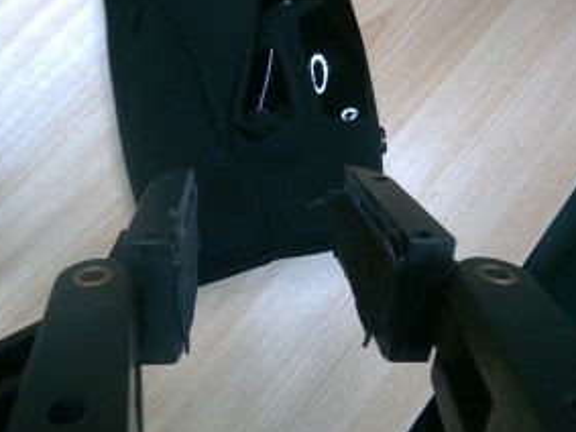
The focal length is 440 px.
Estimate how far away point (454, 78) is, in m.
0.20
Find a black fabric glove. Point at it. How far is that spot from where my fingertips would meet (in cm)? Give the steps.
Where the fingertips would meet: pixel (257, 193), depth ≈ 10.8 cm
Black fabric glove: pixel (243, 86), depth ≈ 16.5 cm
Forward = object depth - fingertip depth = 16.5 - 10.8 = 5.7 cm
Right of the fingertips ≈ -0.3 cm
Down from the fingertips ≈ -4.2 cm
Straight-line distance = √(forward² + right² + down²) = √(5.7² + (-0.3)² + (-4.2)²) = 7.1 cm
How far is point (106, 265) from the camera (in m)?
0.08
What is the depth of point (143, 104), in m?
0.16
